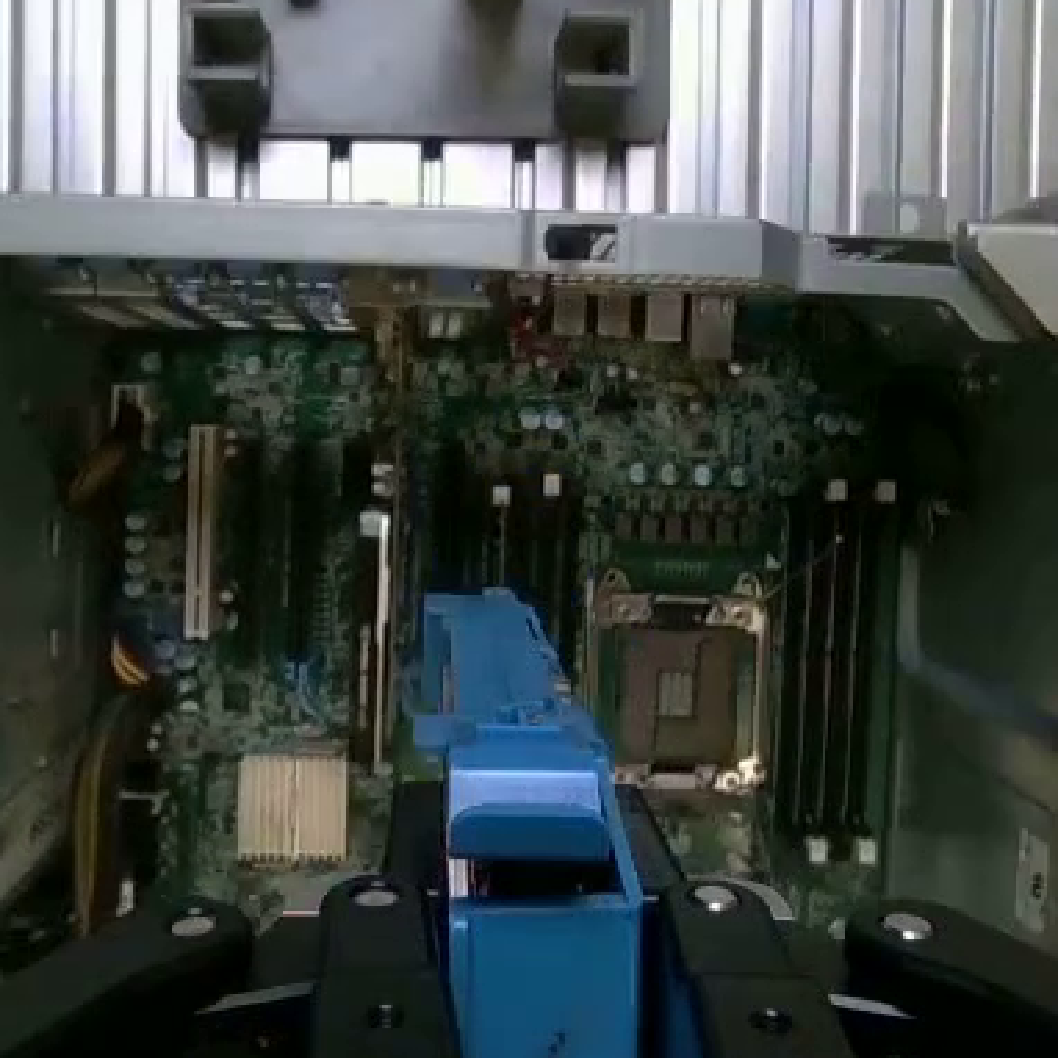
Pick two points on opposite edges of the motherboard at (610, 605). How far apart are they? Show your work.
True size ~ 32.0 cm
Edges: (113, 603), (886, 607)
Size in pixels = sqrt((886 - 113)**2 + (607 - 603)**2) = 773 px
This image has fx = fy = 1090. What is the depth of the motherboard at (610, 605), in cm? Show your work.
Distance from the camera = focal length * true size / size in pixels = 1090 * 32.0 / 773 = 45.1 cm
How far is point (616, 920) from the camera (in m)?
0.110
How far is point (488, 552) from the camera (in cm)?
44.9
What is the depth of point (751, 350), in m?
0.453
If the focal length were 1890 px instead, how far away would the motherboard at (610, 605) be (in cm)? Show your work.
Distance from the camera = focal length * true size / size in pixels = 1890 * 32.0 / 773 = 78.2 cm
